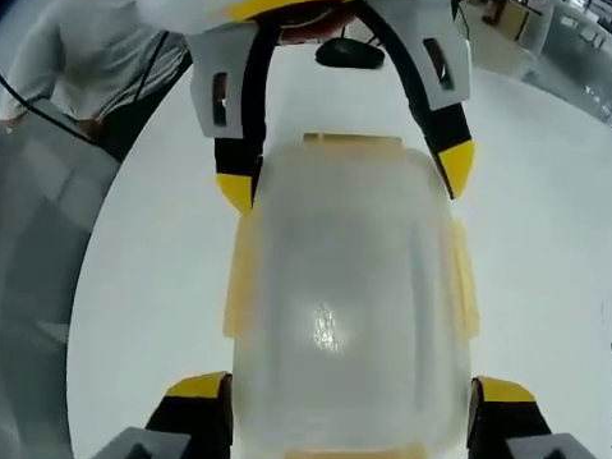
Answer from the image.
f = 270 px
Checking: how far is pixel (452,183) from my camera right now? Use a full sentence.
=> The z-distance from the camera to pixel (452,183) is 13.1 centimeters.
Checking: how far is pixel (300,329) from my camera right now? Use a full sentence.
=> The z-distance from the camera to pixel (300,329) is 14.9 centimeters.
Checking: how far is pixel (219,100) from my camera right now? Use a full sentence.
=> The z-distance from the camera to pixel (219,100) is 12.0 centimeters.
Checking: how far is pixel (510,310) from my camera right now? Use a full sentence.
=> The z-distance from the camera to pixel (510,310) is 16.4 centimeters.
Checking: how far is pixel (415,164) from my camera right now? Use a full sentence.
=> The z-distance from the camera to pixel (415,164) is 19.2 centimeters.
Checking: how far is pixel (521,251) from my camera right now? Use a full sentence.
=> The z-distance from the camera to pixel (521,251) is 18.7 centimeters.
